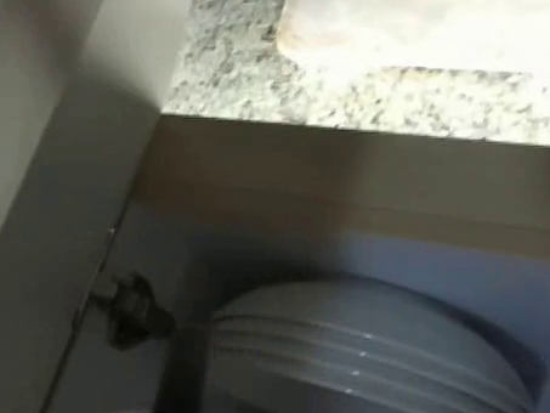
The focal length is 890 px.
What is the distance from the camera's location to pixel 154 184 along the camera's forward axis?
56.4cm

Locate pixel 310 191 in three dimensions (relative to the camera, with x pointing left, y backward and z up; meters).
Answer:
(-0.020, -0.513, 0.008)

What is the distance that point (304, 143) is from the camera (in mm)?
530

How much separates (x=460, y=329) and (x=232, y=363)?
0.152 meters

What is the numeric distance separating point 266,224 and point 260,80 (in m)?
0.470

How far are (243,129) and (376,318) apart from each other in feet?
0.475

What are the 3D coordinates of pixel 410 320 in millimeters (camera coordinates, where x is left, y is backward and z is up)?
(-86, -559, -72)

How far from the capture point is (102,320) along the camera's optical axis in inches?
22.26

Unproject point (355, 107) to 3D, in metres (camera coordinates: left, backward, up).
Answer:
(-0.080, -0.897, 0.098)

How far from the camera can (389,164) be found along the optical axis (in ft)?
1.644

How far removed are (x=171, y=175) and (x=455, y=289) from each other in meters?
0.189

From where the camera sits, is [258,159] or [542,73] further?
[542,73]

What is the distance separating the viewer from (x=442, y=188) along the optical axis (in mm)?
478

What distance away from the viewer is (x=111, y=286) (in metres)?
0.564

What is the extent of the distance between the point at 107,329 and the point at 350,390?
161 mm

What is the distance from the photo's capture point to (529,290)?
1.595 ft

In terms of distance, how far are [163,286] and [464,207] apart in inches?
9.53

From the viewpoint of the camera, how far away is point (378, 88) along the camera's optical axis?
89.4 centimetres

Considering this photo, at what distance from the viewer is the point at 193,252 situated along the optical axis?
2.035 feet
